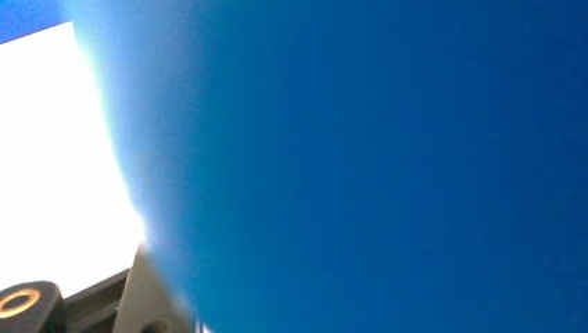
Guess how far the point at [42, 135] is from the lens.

212 millimetres.

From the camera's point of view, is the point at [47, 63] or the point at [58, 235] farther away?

The point at [47, 63].

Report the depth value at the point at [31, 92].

241 millimetres.

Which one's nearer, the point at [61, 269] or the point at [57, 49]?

The point at [61, 269].

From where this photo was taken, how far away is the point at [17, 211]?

175 millimetres.

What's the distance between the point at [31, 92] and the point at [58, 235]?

147 millimetres.

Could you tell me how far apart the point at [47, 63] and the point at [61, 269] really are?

208 millimetres.

